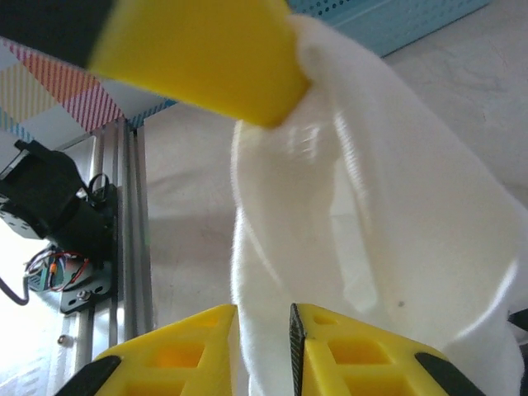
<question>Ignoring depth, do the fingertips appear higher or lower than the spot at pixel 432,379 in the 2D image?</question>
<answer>higher</answer>
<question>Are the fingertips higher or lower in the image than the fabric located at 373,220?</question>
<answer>lower</answer>
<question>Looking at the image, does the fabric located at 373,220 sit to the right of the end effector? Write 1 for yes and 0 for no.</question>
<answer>1</answer>
